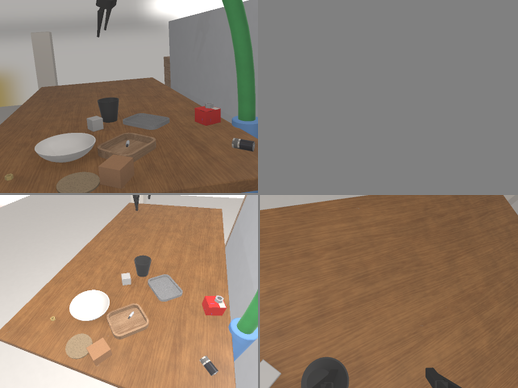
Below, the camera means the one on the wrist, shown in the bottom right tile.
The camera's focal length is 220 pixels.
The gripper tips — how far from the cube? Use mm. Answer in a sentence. The straight-line distance between the gripper tips and the cube is 302 mm.
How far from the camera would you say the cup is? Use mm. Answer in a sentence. The z-distance from the camera to the cup is 444 mm.
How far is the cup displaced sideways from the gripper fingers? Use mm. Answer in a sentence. The TCP must translate sideways to align with the cup, by 107 mm left.
